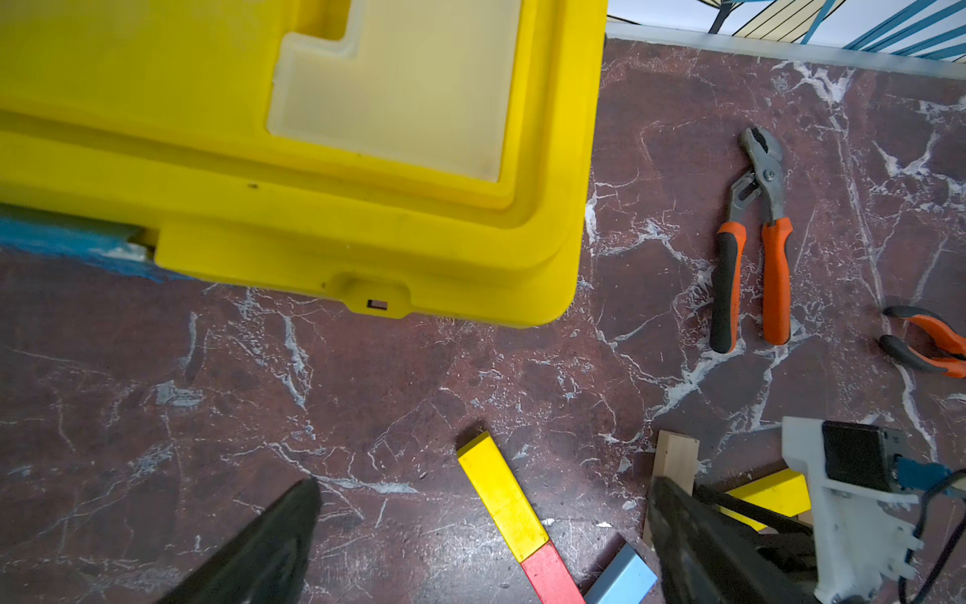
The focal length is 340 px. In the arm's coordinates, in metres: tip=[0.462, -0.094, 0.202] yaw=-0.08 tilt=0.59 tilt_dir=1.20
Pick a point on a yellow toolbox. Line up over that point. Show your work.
Yellow toolbox: at (404, 208)
Where the gripper would land: (440, 389)
Offset right in the image ≈ -0.022 m
Offset up in the image ≈ 0.076 m
Image right, in the arm's axes = (cos(yaw), sin(yaw)) = (cos(-0.08), sin(-0.08)) = (0.997, -0.080)
Image up, in the arm's axes = (-sin(yaw), cos(yaw)) = (0.080, 0.997)
Move = offset right × image right + offset up × image up = -0.022 × (0.997, -0.080) + 0.076 × (0.080, 0.997) = (-0.016, 0.078) m
Goal = tip + move = (0.462, -0.094) + (-0.016, 0.078) = (0.446, -0.016) m
Length of the move = √((-0.016)² + 0.078²) = 0.080 m
Lined up before moving (within 0.02 m)? 0.080 ≥ 0.02, so no
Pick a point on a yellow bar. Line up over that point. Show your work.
Yellow bar: at (481, 460)
Where the gripper would land: (440, 389)
Offset right in the image ≈ 0.031 m
Offset up in the image ≈ -0.049 m
Image right, in the arm's axes = (cos(yaw), sin(yaw)) = (cos(-0.08), sin(-0.08)) = (0.997, -0.080)
Image up, in the arm's axes = (-sin(yaw), cos(yaw)) = (0.080, 0.997)
Move = offset right × image right + offset up × image up = 0.031 × (0.997, -0.080) + (-0.049) × (0.080, 0.997) = (0.027, -0.051) m
Goal = tip + move = (0.462, -0.094) + (0.027, -0.051) = (0.489, -0.145) m
Length of the move = √(0.027² + (-0.051)²) = 0.058 m
Lined up before moving (within 0.02 m)? 0.058 ≥ 0.02, so no
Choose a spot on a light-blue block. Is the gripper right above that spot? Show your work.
Light-blue block: at (625, 582)
Where the gripper would land: (440, 389)
Offset right in the image ≈ 0.148 m
Offset up in the image ≈ -0.145 m
Image right, in the arm's axes = (cos(yaw), sin(yaw)) = (cos(-0.08), sin(-0.08)) = (0.997, -0.080)
Image up, in the arm's axes = (-sin(yaw), cos(yaw)) = (0.080, 0.997)
Move = offset right × image right + offset up × image up = 0.148 × (0.997, -0.080) + (-0.145) × (0.080, 0.997) = (0.136, -0.156) m
Goal = tip + move = (0.462, -0.094) + (0.136, -0.156) = (0.598, -0.250) m
Length of the move = √(0.136² + (-0.156)²) = 0.207 m
Lined up (within 0.02 m)? 0.207 ≥ 0.02, so no
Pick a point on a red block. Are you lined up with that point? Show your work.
Red block: at (545, 569)
Where the gripper would land: (440, 389)
Offset right in the image ≈ 0.082 m
Offset up in the image ≈ -0.129 m
Image right, in the arm's axes = (cos(yaw), sin(yaw)) = (cos(-0.08), sin(-0.08)) = (0.997, -0.080)
Image up, in the arm's axes = (-sin(yaw), cos(yaw)) = (0.080, 0.997)
Move = offset right × image right + offset up × image up = 0.082 × (0.997, -0.080) + (-0.129) × (0.080, 0.997) = (0.071, -0.135) m
Goal = tip + move = (0.462, -0.094) + (0.071, -0.135) = (0.533, -0.229) m
Length of the move = √(0.071² + (-0.135)²) = 0.153 m
Lined up (within 0.02 m)? 0.153 ≥ 0.02, so no
